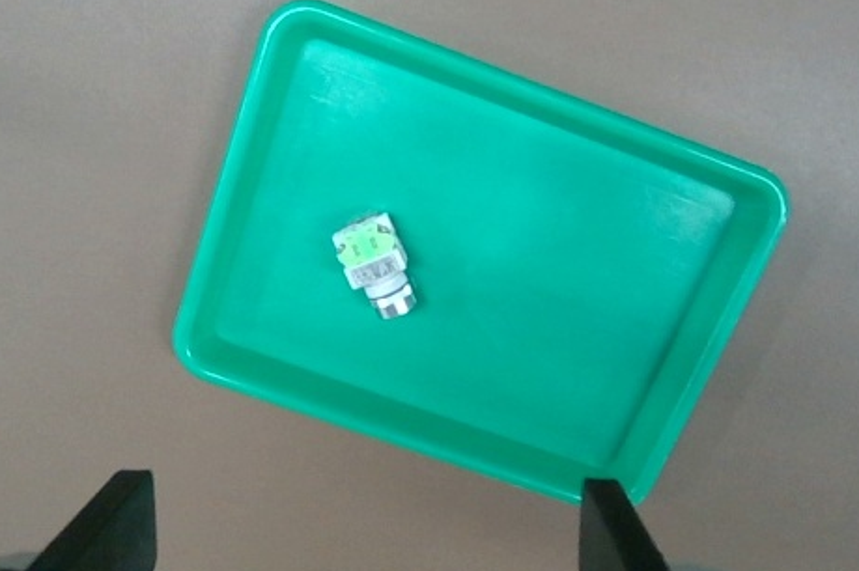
What forward distance along the gripper's axis separates the fingertips from the green tray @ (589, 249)? Use cm. A rough figure will do.

32 centimetres

How far across, left or right, is the green tray from the jaws? Use cm. A rough figure will do.

12 centimetres to the right

Up or down relative to the camera picture to get the arm pointing at the green tray?

up

